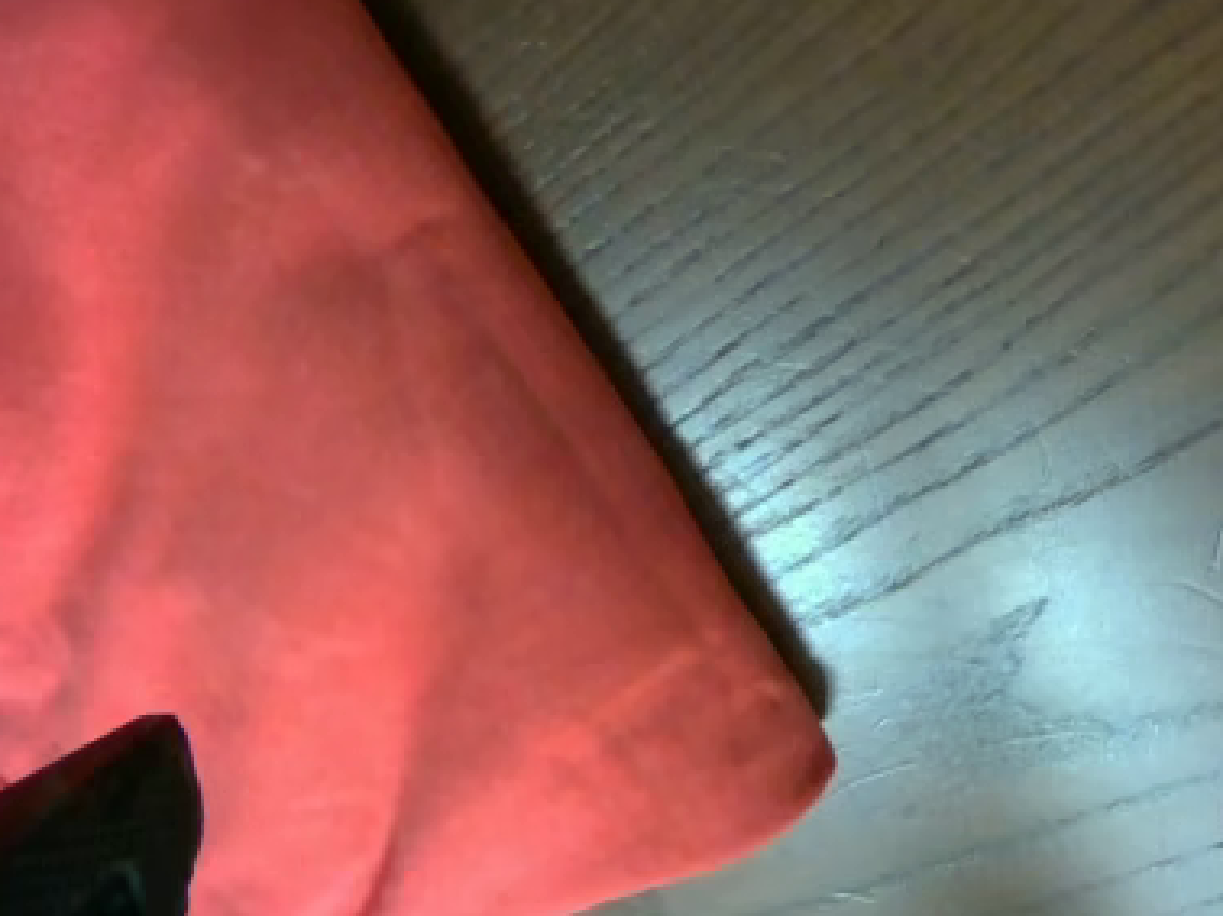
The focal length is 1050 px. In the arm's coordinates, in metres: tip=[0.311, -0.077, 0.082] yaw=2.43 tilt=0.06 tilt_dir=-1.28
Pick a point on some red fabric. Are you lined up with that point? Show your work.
Red fabric: pixel (166, 445)
Where the gripper would land: (734, 403)
Gap right in the image ≈ -0.100 m
Gap up in the image ≈ -0.008 m
Image right, in the arm's axes = (cos(yaw), sin(yaw)) = (cos(2.43), sin(2.43)) = (-0.757, 0.653)
Image up, in the arm's axes = (-sin(yaw), cos(yaw)) = (-0.653, -0.757)
Move = gap right × image right + gap up × image up = -0.100 × (-0.757, 0.653) + (-0.008) × (-0.653, -0.757) = (0.081, -0.059) m
Goal = tip + move = (0.311, -0.077) + (0.081, -0.059) = (0.392, -0.136) m
Length of the move = √(0.081² + (-0.059)²) = 0.100 m
Lined up (within 0.02 m)? 0.100 ≥ 0.02, so no
